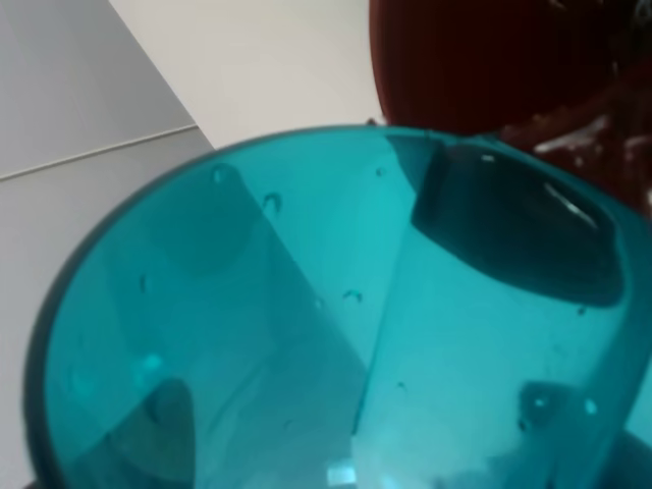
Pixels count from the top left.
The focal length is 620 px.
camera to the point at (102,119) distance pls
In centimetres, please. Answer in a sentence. In camera coordinates, the point at (102,119) has a depth of 55.3 centimetres.
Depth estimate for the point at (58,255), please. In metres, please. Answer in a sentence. The camera sees the point at (58,255) at a depth of 0.484 metres.
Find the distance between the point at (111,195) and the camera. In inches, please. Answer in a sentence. From where the picture was taken, the point at (111,195) is about 20.5 inches away.
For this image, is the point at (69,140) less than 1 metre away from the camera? Yes
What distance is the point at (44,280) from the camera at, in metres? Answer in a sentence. In camera coordinates, the point at (44,280) has a depth of 0.471 metres.
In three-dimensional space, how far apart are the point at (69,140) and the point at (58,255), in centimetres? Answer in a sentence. The distance separating the point at (69,140) and the point at (58,255) is roughly 11.2 centimetres.
